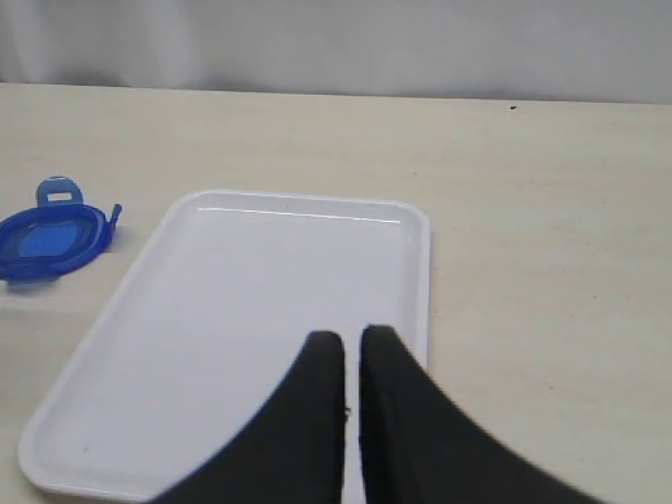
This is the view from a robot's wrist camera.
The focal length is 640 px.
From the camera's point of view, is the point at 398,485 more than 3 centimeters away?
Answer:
Yes.
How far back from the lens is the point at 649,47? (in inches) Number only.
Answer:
25.1
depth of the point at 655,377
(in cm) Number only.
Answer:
37.6
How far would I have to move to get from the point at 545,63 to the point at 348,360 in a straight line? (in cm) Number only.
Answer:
43.2
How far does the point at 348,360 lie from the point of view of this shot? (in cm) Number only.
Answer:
38.7
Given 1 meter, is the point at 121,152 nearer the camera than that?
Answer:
Yes.
